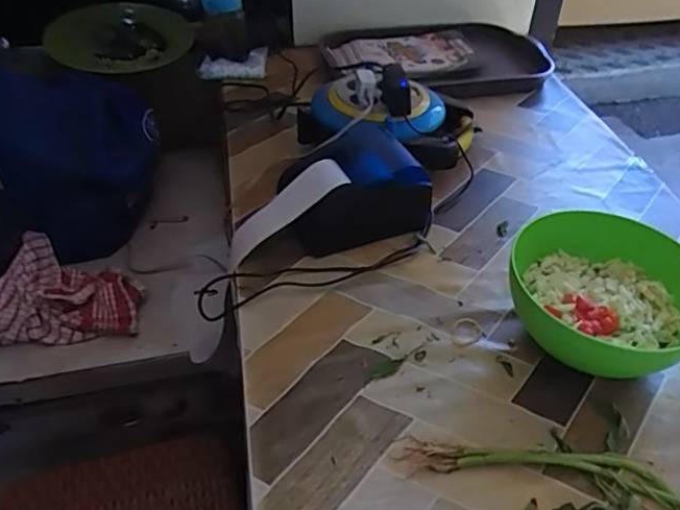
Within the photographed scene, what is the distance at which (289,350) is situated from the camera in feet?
1.873

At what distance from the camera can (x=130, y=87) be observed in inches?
39.20

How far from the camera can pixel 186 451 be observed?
2.646ft

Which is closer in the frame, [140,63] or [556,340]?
[556,340]

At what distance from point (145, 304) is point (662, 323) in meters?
0.659

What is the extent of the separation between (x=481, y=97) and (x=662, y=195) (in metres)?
0.351

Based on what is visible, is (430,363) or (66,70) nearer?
(430,363)

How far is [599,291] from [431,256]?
19.5 centimetres

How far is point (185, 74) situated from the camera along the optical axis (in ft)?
3.340

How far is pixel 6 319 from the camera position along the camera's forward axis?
81.1 centimetres

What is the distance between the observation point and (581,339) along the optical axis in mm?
489

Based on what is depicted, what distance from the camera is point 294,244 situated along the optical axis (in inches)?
25.95

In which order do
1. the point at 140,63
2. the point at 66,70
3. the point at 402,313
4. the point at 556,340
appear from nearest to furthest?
the point at 556,340, the point at 402,313, the point at 66,70, the point at 140,63

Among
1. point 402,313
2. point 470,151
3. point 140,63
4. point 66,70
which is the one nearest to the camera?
point 402,313

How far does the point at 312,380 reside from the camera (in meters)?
0.540

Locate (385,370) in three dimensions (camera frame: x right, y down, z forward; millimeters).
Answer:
(43, 109, 550)

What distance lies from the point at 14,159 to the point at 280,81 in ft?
1.394

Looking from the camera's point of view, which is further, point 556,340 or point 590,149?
point 590,149

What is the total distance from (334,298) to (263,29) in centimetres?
65.4

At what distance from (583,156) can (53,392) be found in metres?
0.802

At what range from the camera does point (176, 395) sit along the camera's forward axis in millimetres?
837

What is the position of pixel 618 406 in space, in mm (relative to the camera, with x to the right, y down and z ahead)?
(252, 137, 511)

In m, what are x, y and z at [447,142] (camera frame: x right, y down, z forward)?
(0.144, -0.150, 0.771)
